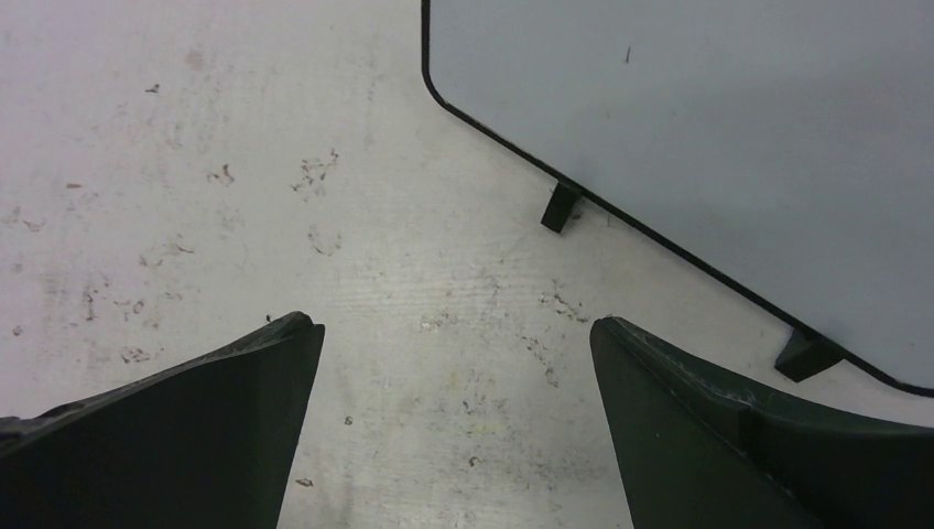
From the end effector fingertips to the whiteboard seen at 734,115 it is 0.132 m.
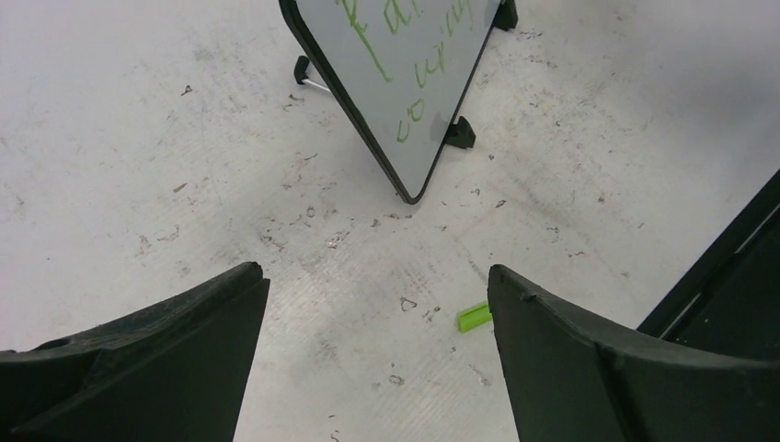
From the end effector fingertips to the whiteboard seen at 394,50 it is 0.143 m.
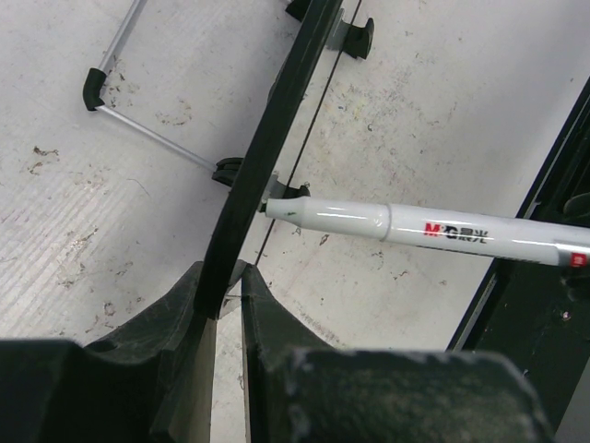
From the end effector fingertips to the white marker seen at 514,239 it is 0.091 m.
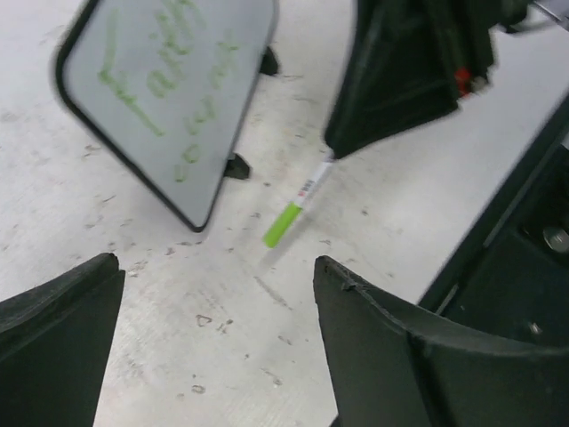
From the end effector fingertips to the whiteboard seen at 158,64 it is 0.168 m.
